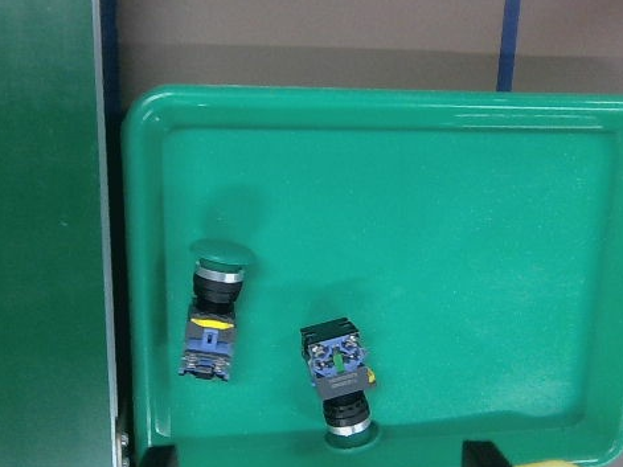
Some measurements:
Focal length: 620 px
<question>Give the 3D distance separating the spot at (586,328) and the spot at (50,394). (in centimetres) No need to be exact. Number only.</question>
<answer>35</answer>
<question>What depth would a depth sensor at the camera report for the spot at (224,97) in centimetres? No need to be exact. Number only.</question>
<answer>34</answer>
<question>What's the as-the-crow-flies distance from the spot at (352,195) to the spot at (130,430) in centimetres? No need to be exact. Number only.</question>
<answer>20</answer>
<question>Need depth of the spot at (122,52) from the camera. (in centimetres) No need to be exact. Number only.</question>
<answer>35</answer>
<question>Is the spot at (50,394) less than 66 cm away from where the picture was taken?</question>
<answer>yes</answer>
